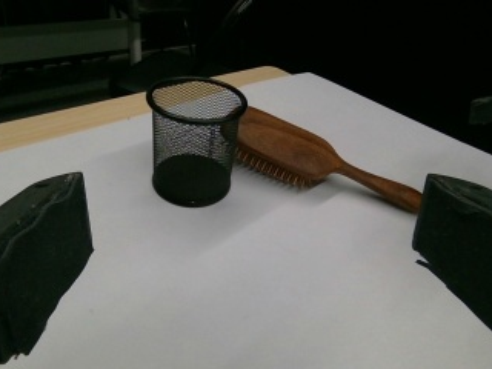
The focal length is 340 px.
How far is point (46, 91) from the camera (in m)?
1.741
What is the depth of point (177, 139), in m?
0.282
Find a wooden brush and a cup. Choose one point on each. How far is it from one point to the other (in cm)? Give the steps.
Wooden brush: at (282, 149), depth ~ 35.3 cm
Cup: at (197, 103), depth ~ 34.2 cm
Gap across the image ~ 10.0 cm
Depth gap = 35.3 - 34.2 = 1.1 cm
Distance = sqrt(gap across the image**2 + depth gap**2) = sqrt(10.0**2 + 1.1**2) = 10.1 cm
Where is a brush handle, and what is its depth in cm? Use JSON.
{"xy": [398, 194], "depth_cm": 35.4}
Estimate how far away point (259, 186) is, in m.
0.368
